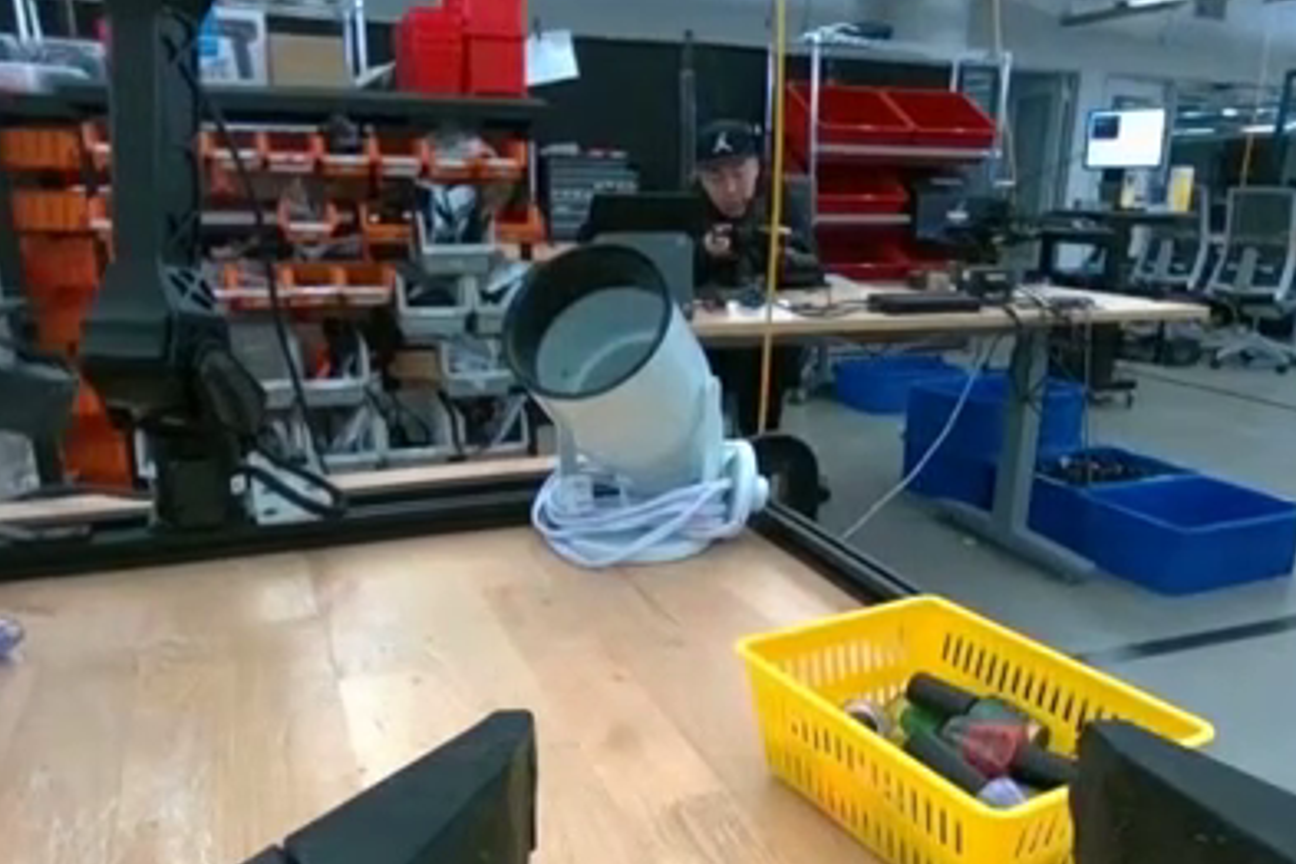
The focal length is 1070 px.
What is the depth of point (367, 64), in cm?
228.0
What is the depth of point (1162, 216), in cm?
469.4
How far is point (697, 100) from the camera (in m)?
4.591
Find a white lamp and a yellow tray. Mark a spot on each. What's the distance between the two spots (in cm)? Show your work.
White lamp: at (654, 489), depth ≈ 69.9 cm
Yellow tray: at (990, 859), depth ≈ 34.2 cm
Difference in the image plane ≈ 18.9 cm
Depth difference = 69.9 - 34.2 = 35.7 cm
Total distance = √(difference in the image plane² + depth difference²) = √(18.9² + 35.7²) = 40.4 cm
